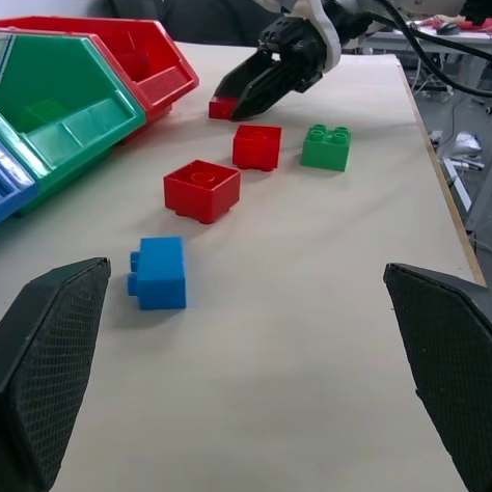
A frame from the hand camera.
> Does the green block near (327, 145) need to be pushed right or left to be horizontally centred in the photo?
left
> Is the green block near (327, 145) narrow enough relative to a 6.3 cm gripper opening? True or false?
true
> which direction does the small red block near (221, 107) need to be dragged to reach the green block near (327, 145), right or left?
right
